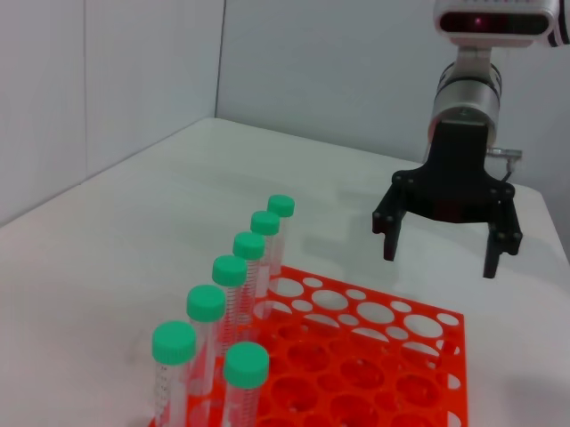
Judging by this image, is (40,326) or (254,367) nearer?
(254,367)

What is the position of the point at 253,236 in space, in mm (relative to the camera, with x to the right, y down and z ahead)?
(-17, 14, 358)

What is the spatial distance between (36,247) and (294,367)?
0.305 metres

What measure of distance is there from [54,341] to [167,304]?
96 millimetres

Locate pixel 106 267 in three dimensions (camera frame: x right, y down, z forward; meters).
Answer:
(-0.161, 0.048, 0.509)

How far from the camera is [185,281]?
508 millimetres

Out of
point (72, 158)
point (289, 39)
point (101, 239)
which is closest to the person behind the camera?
point (101, 239)

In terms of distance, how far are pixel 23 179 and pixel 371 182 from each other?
1.551 ft

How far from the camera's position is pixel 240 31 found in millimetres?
910

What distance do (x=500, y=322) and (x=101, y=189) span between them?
46.3 cm

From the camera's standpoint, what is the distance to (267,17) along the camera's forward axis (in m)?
0.890

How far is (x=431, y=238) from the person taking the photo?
0.671 metres

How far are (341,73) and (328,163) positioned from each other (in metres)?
0.160

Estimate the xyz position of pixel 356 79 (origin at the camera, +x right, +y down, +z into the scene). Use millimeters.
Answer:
(128, -225, 898)

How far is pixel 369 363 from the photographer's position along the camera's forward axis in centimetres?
36.3

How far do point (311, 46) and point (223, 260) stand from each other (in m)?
0.649

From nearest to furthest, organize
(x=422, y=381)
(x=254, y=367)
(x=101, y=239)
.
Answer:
(x=254, y=367) < (x=422, y=381) < (x=101, y=239)

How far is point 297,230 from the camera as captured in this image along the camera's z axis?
63.6 cm

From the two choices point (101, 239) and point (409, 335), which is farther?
point (101, 239)

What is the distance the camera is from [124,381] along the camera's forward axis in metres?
0.388

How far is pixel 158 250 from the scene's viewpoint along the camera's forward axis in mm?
551

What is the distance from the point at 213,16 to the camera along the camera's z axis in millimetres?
869

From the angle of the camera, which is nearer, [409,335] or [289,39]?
[409,335]
